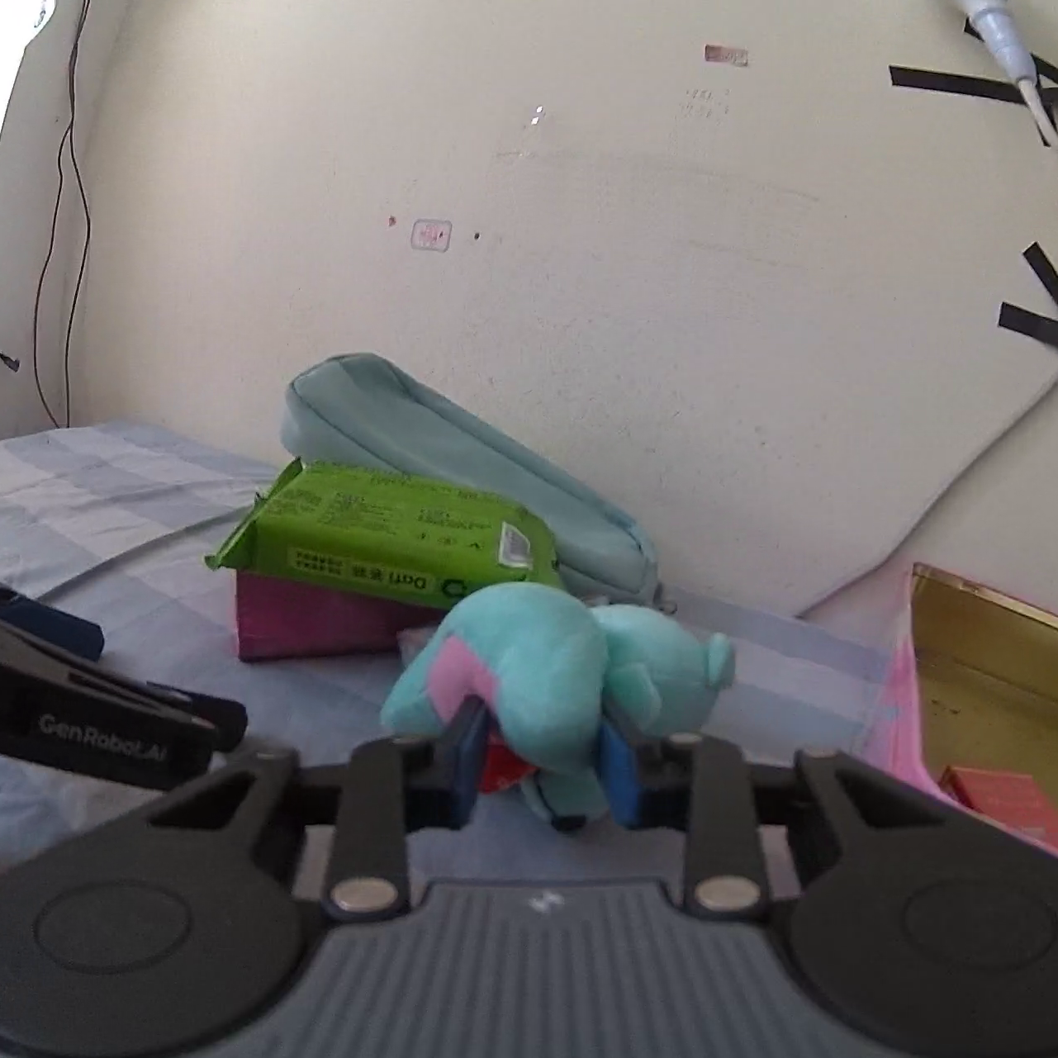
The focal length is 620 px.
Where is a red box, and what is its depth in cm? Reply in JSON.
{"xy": [1009, 799], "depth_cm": 18.0}
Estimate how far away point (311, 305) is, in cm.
46.0
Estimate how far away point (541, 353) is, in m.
0.41
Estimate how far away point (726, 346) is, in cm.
36.6
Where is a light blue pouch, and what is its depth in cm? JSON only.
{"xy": [358, 411], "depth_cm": 29.3}
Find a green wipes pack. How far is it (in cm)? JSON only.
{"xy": [339, 527], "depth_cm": 21.8}
